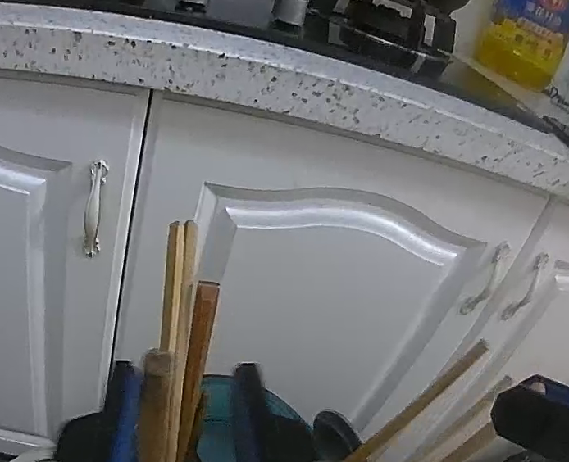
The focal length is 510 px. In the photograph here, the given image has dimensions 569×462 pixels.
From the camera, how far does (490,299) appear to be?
60.6cm

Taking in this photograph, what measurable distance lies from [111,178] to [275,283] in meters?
0.207

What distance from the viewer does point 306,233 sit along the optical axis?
1.676 feet

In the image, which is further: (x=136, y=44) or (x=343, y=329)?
(x=343, y=329)

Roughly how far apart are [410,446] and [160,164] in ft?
2.112

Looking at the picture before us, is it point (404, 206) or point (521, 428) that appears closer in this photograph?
point (521, 428)

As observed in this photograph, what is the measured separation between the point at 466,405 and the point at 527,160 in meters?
0.447

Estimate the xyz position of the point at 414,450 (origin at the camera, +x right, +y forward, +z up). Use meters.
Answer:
(0.242, 0.807, -0.375)

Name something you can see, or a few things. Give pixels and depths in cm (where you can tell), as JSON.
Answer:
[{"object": "round-ended chopstick", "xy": [157, 446]}, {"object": "yellow oil bottle", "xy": [528, 13], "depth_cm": 81.5}]

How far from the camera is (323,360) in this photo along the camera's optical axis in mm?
627

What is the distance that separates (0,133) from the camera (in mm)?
399

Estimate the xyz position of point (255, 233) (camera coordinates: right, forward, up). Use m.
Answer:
(-0.029, 0.503, -0.002)

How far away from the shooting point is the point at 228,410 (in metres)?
0.262

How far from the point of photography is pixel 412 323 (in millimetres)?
609

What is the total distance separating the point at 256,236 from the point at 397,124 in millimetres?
178

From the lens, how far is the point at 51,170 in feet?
1.410

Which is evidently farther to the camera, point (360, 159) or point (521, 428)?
point (360, 159)

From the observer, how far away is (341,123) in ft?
1.380
